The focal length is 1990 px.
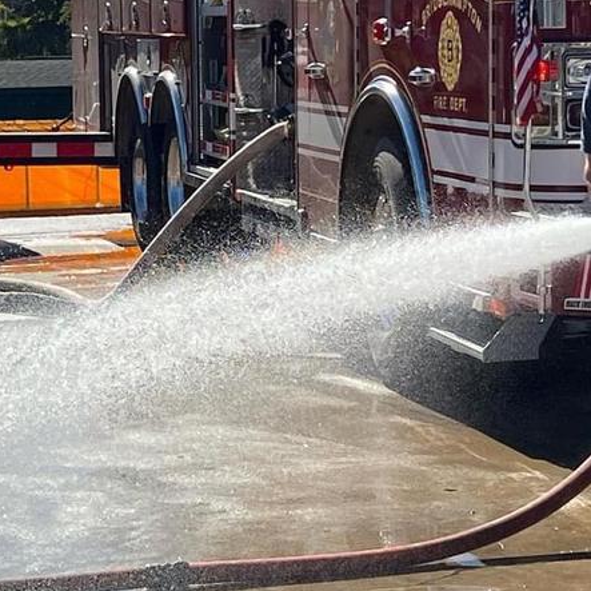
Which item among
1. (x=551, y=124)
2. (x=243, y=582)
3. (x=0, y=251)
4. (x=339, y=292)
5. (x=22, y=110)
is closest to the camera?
(x=243, y=582)

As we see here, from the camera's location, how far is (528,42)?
22.4ft

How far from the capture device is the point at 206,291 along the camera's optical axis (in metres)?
10.8

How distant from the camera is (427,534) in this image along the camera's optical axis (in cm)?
628

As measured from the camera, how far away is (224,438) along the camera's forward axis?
7784 millimetres

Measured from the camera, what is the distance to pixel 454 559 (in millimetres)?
5947

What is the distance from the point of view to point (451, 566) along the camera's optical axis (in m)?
5.88

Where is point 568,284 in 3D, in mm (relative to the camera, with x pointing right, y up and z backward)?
(938, 36, -6797)

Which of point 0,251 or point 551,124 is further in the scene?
point 0,251

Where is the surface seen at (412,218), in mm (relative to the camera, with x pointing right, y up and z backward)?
(483, 318, -8163)

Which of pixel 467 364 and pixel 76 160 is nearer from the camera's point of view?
pixel 467 364

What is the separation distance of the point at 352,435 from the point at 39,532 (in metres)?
1.84

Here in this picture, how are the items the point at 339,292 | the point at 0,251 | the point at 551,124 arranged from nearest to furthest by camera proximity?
the point at 551,124, the point at 339,292, the point at 0,251

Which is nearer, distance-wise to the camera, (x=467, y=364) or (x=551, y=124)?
(x=551, y=124)

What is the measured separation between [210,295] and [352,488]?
11.9 feet

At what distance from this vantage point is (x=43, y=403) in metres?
8.42

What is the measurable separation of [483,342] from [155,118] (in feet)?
20.1

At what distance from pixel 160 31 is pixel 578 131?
20.7 feet

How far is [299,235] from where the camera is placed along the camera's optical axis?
9859 millimetres

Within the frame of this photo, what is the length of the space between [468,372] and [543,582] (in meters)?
3.32

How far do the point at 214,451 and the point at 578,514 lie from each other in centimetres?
161

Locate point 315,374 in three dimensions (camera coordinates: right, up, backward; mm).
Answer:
(93, -366, -9276)

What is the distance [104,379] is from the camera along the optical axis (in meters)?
8.91
